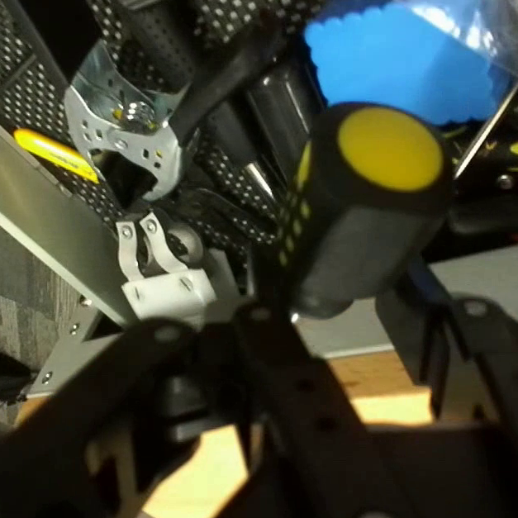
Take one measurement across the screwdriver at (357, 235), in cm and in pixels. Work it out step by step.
Real size ≈ 5.4 cm
Endpoints: (332, 316), (398, 109)
Apparent size = √((398 - 332)² + (316 - 109)²) = 217 px
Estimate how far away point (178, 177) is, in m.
0.33
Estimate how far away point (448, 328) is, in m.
0.12
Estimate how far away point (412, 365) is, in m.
0.14
